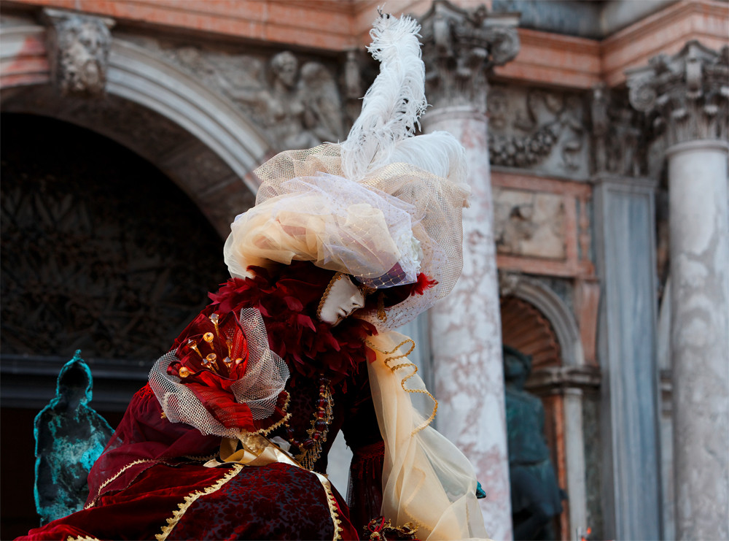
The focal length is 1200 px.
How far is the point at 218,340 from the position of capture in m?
2.74

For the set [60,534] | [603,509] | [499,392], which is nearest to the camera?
[60,534]

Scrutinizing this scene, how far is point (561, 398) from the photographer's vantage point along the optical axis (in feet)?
28.6

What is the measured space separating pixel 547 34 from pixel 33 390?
14.3ft

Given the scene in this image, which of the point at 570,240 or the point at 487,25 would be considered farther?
the point at 570,240

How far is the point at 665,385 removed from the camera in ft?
29.9

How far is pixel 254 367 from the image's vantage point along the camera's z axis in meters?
2.65

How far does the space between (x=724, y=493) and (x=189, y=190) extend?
4.09 m

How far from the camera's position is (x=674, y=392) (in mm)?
8203

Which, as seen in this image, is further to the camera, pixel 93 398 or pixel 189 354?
pixel 93 398

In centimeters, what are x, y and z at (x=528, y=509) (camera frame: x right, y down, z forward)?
(108, 156, 790)

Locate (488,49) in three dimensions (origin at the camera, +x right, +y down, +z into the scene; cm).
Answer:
(78, -140, 762)

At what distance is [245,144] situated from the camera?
7.73 m

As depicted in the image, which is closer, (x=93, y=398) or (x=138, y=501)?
(x=138, y=501)

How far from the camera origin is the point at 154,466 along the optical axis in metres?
2.63

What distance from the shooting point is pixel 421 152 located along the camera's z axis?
321 cm

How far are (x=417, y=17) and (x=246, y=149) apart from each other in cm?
137

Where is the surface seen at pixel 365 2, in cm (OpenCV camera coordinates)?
(1, -176, 793)

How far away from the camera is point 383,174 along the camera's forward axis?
3029mm

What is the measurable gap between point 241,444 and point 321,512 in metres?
0.28

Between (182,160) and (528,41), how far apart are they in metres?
2.65

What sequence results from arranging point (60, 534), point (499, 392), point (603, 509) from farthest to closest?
point (603, 509) > point (499, 392) > point (60, 534)

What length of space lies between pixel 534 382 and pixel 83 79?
12.9 feet
